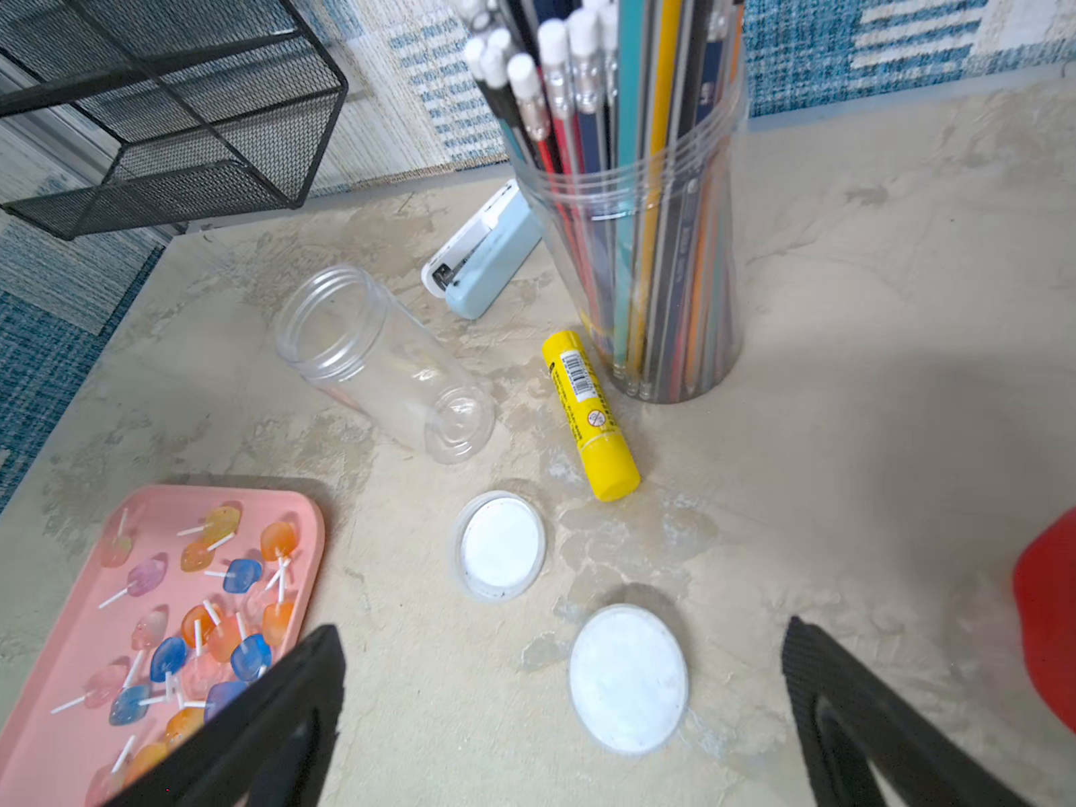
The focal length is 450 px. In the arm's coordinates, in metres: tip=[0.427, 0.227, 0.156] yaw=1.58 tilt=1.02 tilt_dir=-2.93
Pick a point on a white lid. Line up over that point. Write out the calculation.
White lid: at (627, 678)
Going straight down, the gripper lands at: (659, 670)
Offset right in the image ~ -0.015 m
Offset up in the image ~ -0.003 m
Image right, in the arm's axes = (cos(yaw), sin(yaw)) = (cos(1.58), sin(1.58)) = (-0.009, 1.000)
Image up, in the arm's axes = (-sin(yaw), cos(yaw)) = (-1.000, -0.009)
Move = offset right * image right + offset up * image up = -0.015 * (-0.009, 1.000) + (-0.003) * (-1.000, -0.009) = (0.003, -0.015) m
Target = tip + move = (0.427, 0.227) + (0.003, -0.015) = (0.430, 0.212) m
Length of the move = sqrt(0.003**2 + (-0.015)**2) = 0.015 m
Already lined up (within 0.02 m)? 0.015 < 0.02, so yes
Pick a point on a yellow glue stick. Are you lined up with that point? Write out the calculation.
Yellow glue stick: at (588, 411)
Going straight down, the gripper lands at: (659, 670)
Offset right in the image ~ -0.025 m
Offset up in the image ~ 0.115 m
Image right, in the arm's axes = (cos(yaw), sin(yaw)) = (cos(1.58), sin(1.58)) = (-0.009, 1.000)
Image up, in the arm's axes = (-sin(yaw), cos(yaw)) = (-1.000, -0.009)
Move = offset right * image right + offset up * image up = -0.025 * (-0.009, 1.000) + 0.115 * (-1.000, -0.009) = (-0.115, -0.026) m
Target = tip + move = (0.427, 0.227) + (-0.115, -0.026) = (0.312, 0.201) m
Length of the move = sqrt((-0.115)**2 + (-0.026)**2) = 0.118 m
Lined up (within 0.02 m)? 0.118 >= 0.02, so no
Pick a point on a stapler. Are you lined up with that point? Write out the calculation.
Stapler: at (481, 256)
Going straight down, the gripper lands at: (659, 670)
Offset right in the image ~ -0.099 m
Offset up in the image ~ 0.239 m
Image right, in the arm's axes = (cos(yaw), sin(yaw)) = (cos(1.58), sin(1.58)) = (-0.009, 1.000)
Image up, in the arm's axes = (-sin(yaw), cos(yaw)) = (-1.000, -0.009)
Move = offset right * image right + offset up * image up = -0.099 * (-0.009, 1.000) + 0.239 * (-1.000, -0.009) = (-0.238, -0.101) m
Target = tip + move = (0.427, 0.227) + (-0.238, -0.101) = (0.189, 0.126) m
Length of the move = sqrt((-0.238)**2 + (-0.101)**2) = 0.259 m
Lined up (within 0.02 m)? 0.259 >= 0.02, so no
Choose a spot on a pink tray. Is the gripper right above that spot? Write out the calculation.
Pink tray: at (48, 699)
Going straight down, the gripper lands at: (659, 670)
Offset right in the image ~ -0.419 m
Offset up in the image ~ -0.017 m
Image right, in the arm's axes = (cos(yaw), sin(yaw)) = (cos(1.58), sin(1.58)) = (-0.009, 1.000)
Image up, in the arm's axes = (-sin(yaw), cos(yaw)) = (-1.000, -0.009)
Move = offset right * image right + offset up * image up = -0.419 * (-0.009, 1.000) + (-0.017) * (-1.000, -0.009) = (0.021, -0.419) m
Target = tip + move = (0.427, 0.227) + (0.021, -0.419) = (0.448, -0.192) m
Length of the move = sqrt(0.021**2 + (-0.419)**2) = 0.420 m
Lined up (within 0.02 m)? 0.420 >= 0.02, so no
